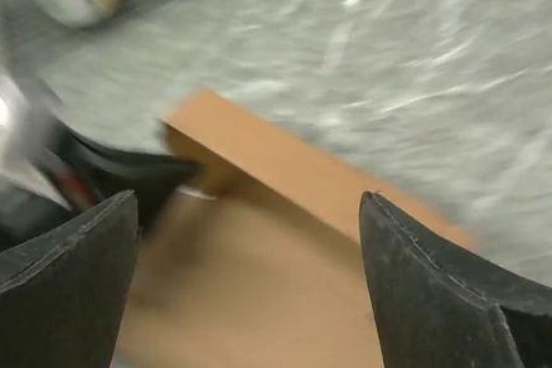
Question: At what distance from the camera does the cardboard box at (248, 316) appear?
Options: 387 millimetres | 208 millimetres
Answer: 387 millimetres

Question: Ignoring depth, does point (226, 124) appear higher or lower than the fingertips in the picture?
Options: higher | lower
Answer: higher

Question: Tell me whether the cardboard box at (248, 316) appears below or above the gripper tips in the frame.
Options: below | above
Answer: below

